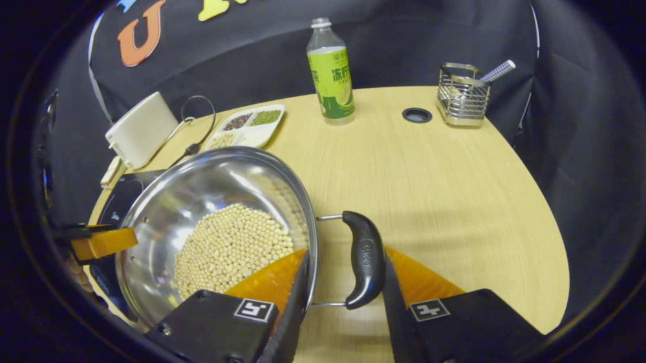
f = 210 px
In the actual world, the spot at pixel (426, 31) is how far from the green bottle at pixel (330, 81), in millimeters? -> Around 408 mm
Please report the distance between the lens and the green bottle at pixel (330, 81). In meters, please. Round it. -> Around 0.29 m
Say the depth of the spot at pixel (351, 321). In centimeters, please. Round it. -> Around 14 cm
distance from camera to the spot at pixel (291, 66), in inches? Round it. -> Around 21 in
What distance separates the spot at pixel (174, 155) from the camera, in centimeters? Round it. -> Around 43 cm
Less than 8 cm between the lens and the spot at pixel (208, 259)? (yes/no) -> No
